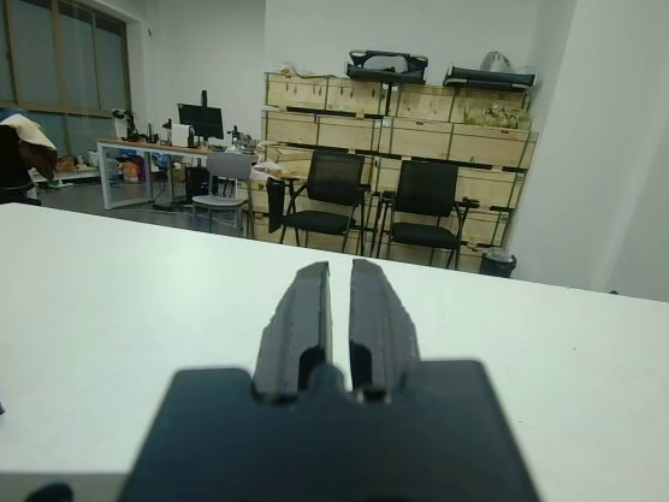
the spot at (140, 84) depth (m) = 5.13
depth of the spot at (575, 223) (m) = 2.24
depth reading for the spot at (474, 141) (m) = 2.79
